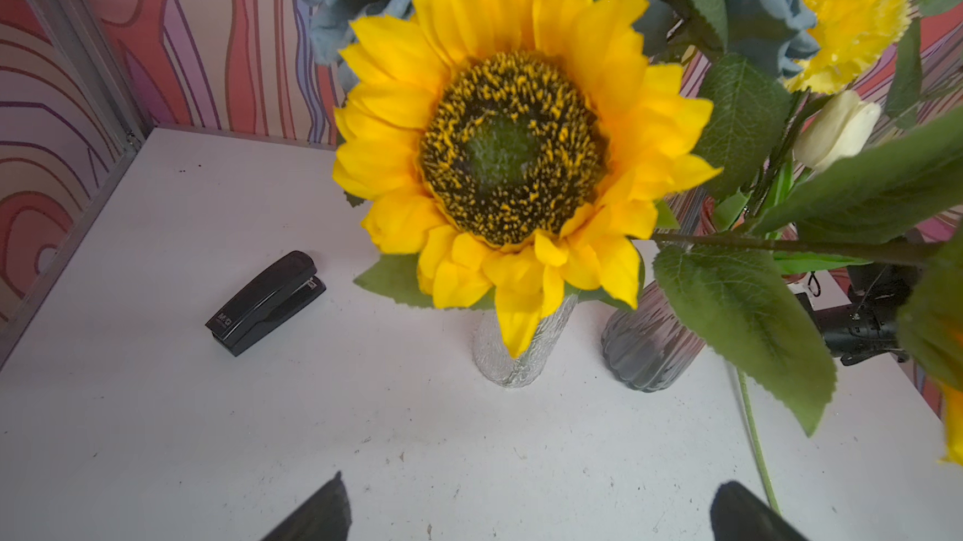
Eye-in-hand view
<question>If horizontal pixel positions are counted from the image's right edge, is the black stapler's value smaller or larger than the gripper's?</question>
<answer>larger</answer>
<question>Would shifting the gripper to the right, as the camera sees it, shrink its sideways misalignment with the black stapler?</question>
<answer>no</answer>
